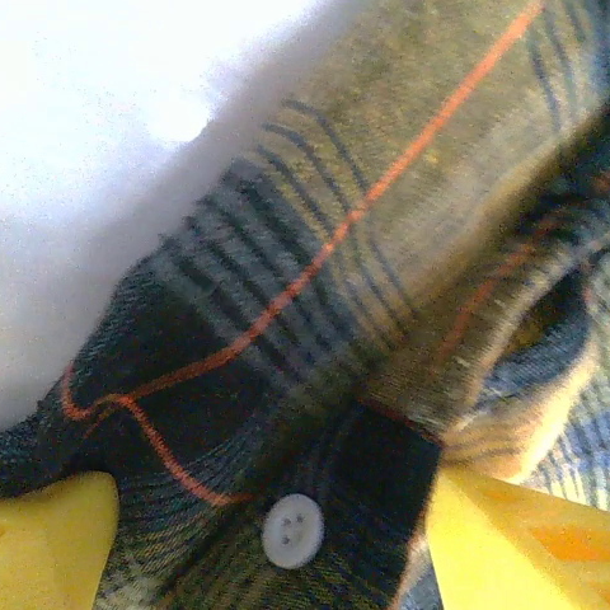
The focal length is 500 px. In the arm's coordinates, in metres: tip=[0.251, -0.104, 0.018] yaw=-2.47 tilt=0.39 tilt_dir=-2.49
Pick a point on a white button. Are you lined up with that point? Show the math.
White button: at (292, 530)
Where the gripper would land: (266, 491)
Offset right in the image ≈ 0.000 m
Offset up in the image ≈ 0.002 m
Image right, in the arm's axes = (cos(yaw), sin(yaw)) = (cos(-2.47), sin(-2.47)) = (-0.783, -0.622)
Image up, in the arm's axes = (-sin(yaw), cos(yaw)) = (0.622, -0.783)
Move = offset right × image right + offset up × image up = 0.000 × (-0.783, -0.622) + 0.002 × (0.622, -0.783) = (0.001, -0.002) m
Target = tip + move = (0.251, -0.104) + (0.001, -0.002) = (0.252, -0.106) m
Distance to move = √(0.001² + (-0.002)²) = 0.002 m
Lined up (within 0.02 m)? 0.002 < 0.02, so yes
